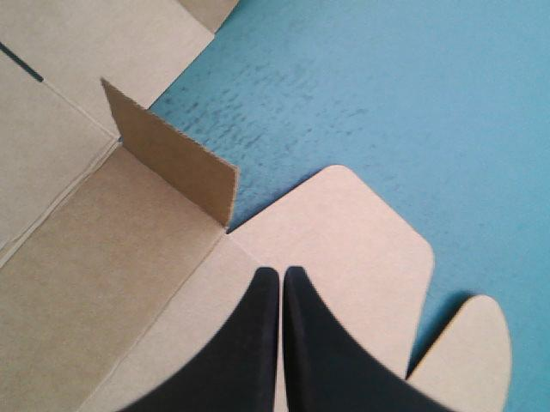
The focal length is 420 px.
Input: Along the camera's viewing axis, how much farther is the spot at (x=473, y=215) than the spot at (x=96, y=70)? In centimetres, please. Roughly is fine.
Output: 7cm
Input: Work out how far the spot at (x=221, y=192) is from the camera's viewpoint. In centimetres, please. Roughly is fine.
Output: 25cm
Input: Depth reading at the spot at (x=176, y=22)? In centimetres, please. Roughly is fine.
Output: 31cm
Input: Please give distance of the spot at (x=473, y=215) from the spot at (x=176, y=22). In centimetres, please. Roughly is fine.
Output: 28cm
